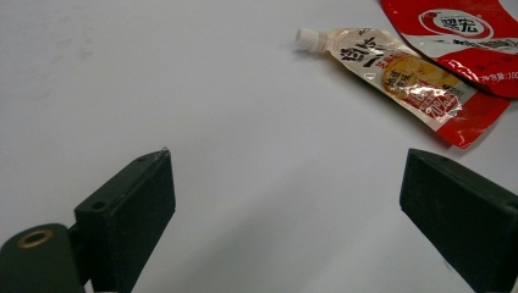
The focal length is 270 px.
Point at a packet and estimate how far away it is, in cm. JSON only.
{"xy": [456, 109], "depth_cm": 19.2}
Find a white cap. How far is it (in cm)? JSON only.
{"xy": [309, 40], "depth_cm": 24.0}
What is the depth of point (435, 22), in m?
0.30
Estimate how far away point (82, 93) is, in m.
0.20
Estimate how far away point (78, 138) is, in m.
0.18
